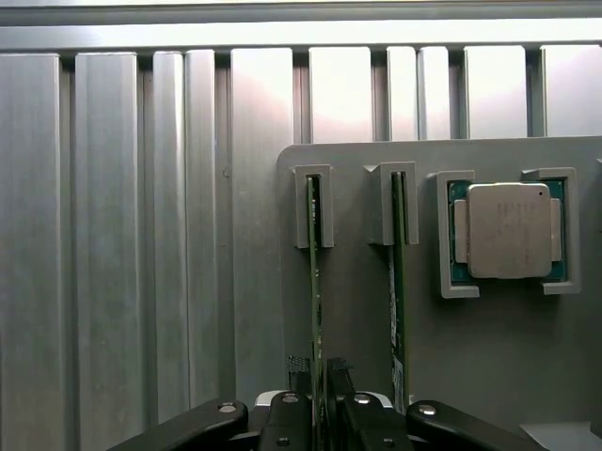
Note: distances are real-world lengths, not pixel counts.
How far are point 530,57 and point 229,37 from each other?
0.16 m

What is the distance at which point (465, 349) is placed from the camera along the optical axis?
0.18 metres

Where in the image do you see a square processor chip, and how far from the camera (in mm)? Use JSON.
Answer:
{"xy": [508, 229], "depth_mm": 165}

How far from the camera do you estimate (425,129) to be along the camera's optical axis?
0.615ft

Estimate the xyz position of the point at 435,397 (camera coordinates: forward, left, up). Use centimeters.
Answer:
(17.9, -6.6, -8.2)

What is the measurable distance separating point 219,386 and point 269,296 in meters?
0.05

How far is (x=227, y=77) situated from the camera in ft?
0.62

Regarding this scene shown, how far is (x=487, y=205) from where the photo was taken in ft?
0.54

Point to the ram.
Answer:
[314,283]

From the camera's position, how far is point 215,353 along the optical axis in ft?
0.61

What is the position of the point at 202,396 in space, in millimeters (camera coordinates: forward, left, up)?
(184, 49, -84)

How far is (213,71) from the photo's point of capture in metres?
0.19

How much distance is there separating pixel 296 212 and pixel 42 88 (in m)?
0.15

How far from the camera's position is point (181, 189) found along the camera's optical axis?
7.33 inches

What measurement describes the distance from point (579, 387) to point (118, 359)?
229 millimetres

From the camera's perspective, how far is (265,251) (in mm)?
184

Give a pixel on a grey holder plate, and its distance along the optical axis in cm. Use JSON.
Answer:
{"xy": [508, 357], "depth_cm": 18.0}
